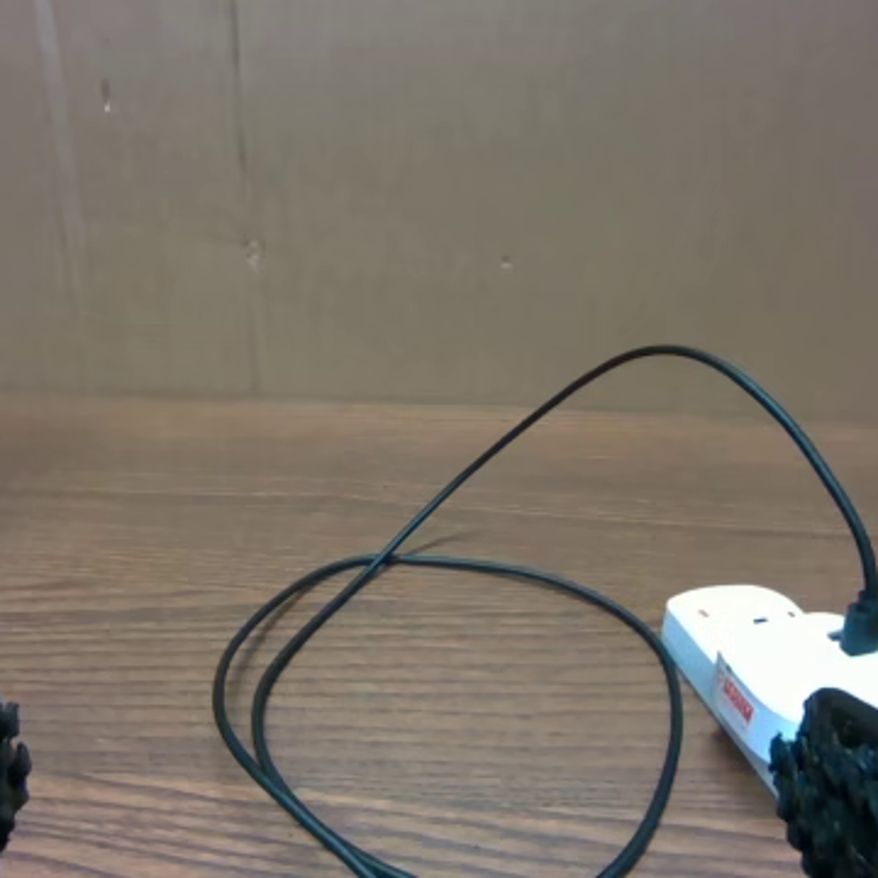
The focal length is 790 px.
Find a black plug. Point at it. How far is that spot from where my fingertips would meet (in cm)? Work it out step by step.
Where the fingertips would meet: at (413, 726), depth ≈ 9.5 cm
Black plug: at (869, 610), depth ≈ 27.8 cm
Ahead = object depth - fingertip depth = 27.8 - 9.5 = 18.3 cm
Right of the fingertips ≈ 16.1 cm
Down from the fingertips ≈ 2.7 cm
Straight-line distance = √(ahead² + right² + down²) = √(18.3² + 16.1² + 2.7²) = 24.5 cm
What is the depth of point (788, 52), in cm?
51.0
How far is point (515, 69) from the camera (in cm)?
52.9
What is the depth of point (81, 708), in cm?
33.9
